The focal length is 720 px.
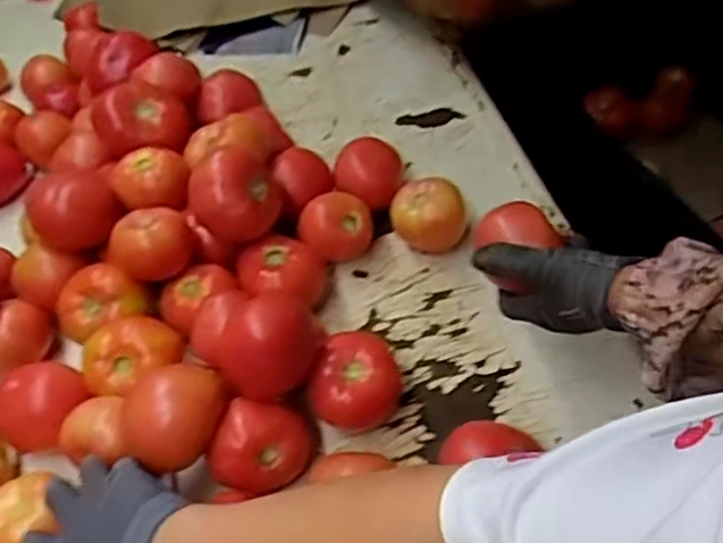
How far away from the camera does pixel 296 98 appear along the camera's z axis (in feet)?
3.387

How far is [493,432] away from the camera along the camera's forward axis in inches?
22.70

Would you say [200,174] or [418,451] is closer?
[418,451]

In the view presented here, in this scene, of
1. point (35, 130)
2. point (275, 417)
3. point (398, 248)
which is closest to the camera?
point (275, 417)

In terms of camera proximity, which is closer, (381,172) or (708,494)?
(708,494)

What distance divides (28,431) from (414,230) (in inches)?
16.29

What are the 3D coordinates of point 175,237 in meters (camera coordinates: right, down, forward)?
(-0.176, -0.031, 0.697)

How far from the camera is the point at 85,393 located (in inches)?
26.33

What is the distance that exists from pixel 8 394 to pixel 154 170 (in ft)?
0.849

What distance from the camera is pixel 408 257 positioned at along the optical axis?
0.781m

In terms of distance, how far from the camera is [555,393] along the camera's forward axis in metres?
0.650

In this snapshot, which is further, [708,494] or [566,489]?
[566,489]

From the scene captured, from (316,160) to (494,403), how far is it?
34.9cm

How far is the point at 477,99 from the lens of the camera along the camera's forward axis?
94.0 cm

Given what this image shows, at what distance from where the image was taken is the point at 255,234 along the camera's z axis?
0.731 metres

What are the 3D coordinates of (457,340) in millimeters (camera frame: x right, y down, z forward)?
(96, 68, 706)

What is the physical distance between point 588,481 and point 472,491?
0.063m

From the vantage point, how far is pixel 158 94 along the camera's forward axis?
2.731 feet

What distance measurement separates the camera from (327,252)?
2.512ft

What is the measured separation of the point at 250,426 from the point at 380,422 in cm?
13.0

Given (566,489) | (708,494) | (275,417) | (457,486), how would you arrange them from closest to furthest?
1. (708,494)
2. (566,489)
3. (457,486)
4. (275,417)

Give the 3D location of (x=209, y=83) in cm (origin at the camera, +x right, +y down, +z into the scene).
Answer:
(-18.5, -23.0, 90.3)

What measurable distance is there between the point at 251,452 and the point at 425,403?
0.170m
